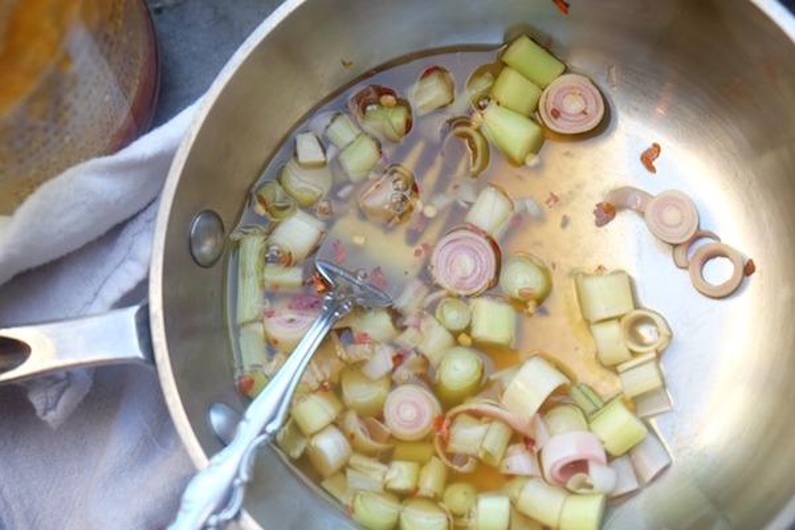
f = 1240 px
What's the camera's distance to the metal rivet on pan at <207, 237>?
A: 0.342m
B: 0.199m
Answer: A: 0.342m
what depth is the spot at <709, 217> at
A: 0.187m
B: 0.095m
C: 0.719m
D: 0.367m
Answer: D: 0.367m
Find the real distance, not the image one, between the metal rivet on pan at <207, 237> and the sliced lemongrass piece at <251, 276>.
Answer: 0.019m
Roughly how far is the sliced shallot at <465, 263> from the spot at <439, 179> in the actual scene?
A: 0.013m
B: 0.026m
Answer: B: 0.026m
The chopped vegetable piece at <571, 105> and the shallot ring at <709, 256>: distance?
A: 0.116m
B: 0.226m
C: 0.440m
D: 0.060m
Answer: D: 0.060m
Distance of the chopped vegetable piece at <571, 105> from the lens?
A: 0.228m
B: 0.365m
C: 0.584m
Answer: B: 0.365m
